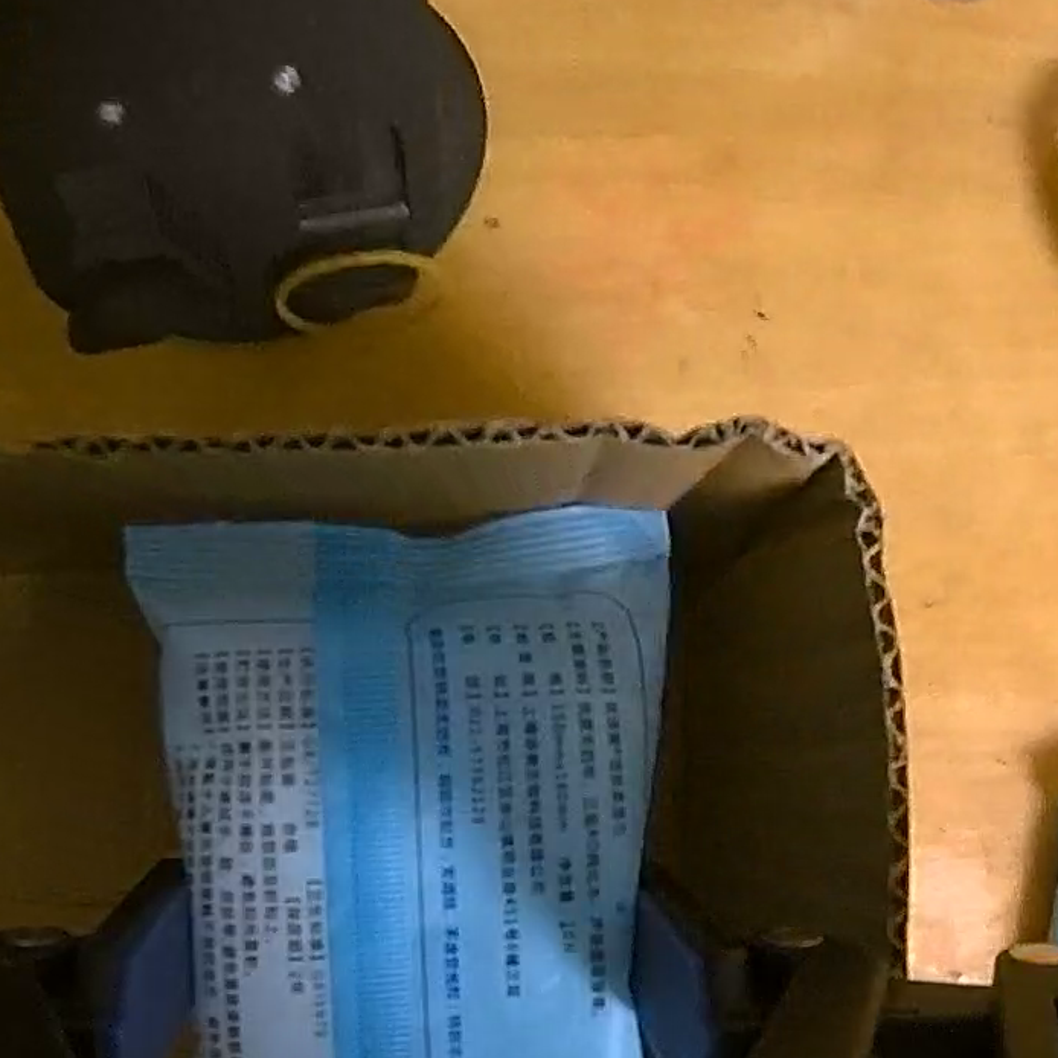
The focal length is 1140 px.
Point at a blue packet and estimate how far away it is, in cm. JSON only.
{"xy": [406, 737], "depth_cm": 13.1}
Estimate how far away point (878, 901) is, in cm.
12.2
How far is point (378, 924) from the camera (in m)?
0.127
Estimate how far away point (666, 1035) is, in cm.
11.0
